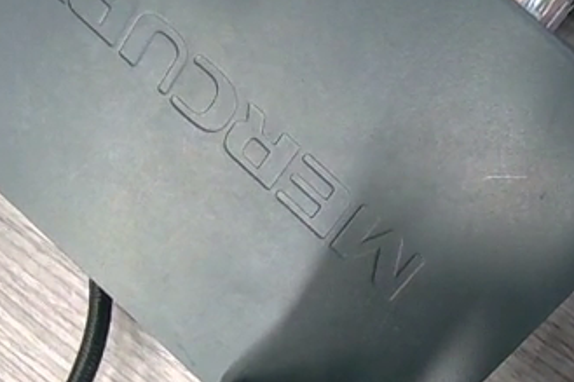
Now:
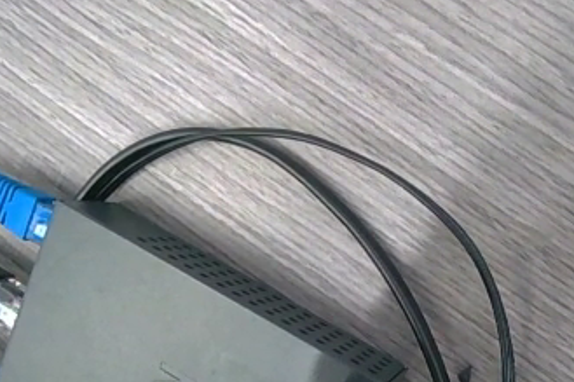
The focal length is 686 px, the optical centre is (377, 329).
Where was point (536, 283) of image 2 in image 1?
hidden
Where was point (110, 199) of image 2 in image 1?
out of view
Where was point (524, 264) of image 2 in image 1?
hidden
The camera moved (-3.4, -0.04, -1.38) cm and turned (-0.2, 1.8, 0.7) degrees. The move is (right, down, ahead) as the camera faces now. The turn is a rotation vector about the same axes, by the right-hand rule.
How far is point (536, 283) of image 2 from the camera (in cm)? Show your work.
Same point in image 1: hidden, so can't triangulate
Depth by eye ≈ 17.5 cm
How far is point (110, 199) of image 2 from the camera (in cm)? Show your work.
Same point in image 1: out of view, so can't triangulate
Depth by eye ≈ 20.0 cm
